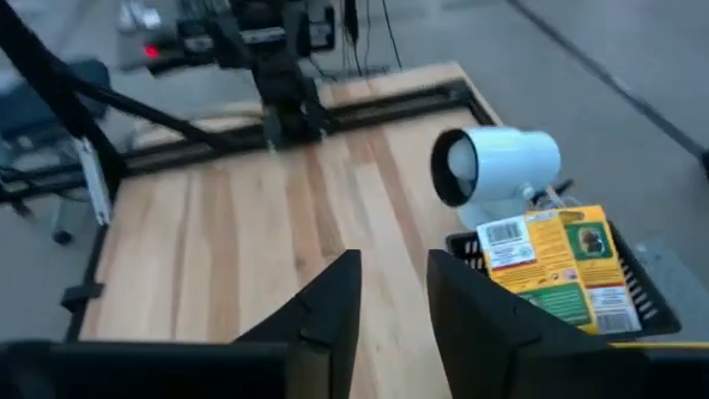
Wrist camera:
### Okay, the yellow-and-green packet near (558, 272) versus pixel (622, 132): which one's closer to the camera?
The yellow-and-green packet near (558, 272).

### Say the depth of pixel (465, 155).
20.8 in.

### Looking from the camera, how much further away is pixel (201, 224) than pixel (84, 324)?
4.2 in.

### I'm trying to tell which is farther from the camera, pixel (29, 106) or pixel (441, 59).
Pixel (441, 59).

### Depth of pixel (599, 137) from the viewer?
78.8 in.

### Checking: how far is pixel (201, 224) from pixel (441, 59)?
92.3 in.

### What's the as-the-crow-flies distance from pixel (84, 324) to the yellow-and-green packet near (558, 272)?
24.9 in.

